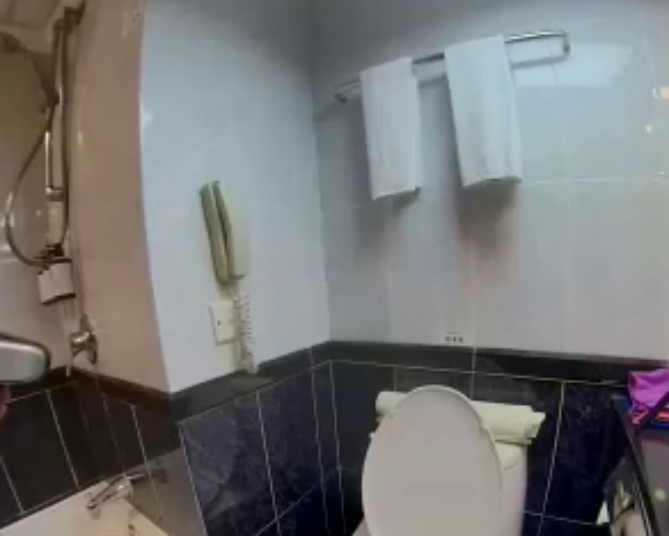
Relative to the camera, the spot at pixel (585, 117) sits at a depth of 0.711 m.
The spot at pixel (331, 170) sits 1.091 m from the camera.
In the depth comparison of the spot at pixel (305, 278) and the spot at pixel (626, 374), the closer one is the spot at pixel (626, 374).
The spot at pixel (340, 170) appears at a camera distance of 1.075 m.
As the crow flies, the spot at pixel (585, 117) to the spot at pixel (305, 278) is 0.827 m.
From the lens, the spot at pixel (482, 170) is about 0.756 m away.
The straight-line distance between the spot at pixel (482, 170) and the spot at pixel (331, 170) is 0.478 m.
